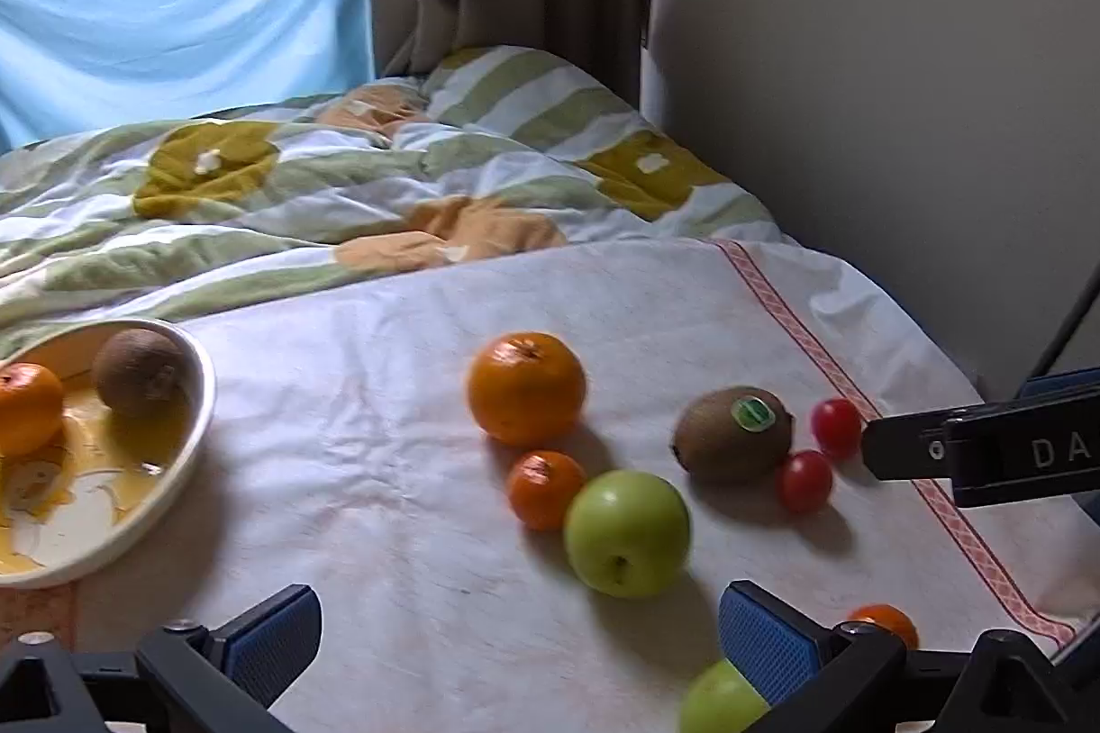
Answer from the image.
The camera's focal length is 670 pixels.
Measure the width of the green apple at (x=627, y=528) from the image.
A: 0.10 metres
B: 0.05 metres
B: 0.05 metres
